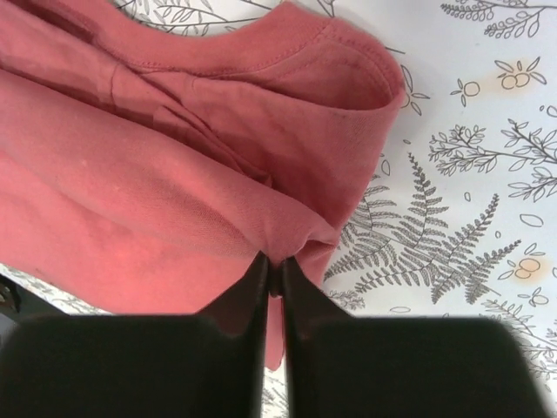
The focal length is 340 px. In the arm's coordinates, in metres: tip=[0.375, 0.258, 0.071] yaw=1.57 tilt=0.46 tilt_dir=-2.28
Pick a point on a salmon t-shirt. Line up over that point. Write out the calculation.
Salmon t-shirt: at (165, 157)
Spot straight below the gripper: (311, 197)
Gap right in the picture ≈ -0.057 m
Gap up in the picture ≈ 0.035 m
Picture right, in the arm's axes = (cos(yaw), sin(yaw)) = (cos(1.57), sin(1.57)) = (0.001, 1.000)
Picture up, in the arm's axes = (-sin(yaw), cos(yaw)) = (-1.000, 0.001)
Move = gap right · picture right + gap up · picture up = -0.057 · (0.001, 1.000) + 0.035 · (-1.000, 0.001) = (-0.035, -0.057) m
Goal = tip + move = (0.375, 0.258) + (-0.035, -0.057) = (0.340, 0.201) m
Length of the move = √((-0.035)² + (-0.057)²) = 0.067 m
Lined up to begin with (within 0.02 m)? 0.067 ≥ 0.02, so no
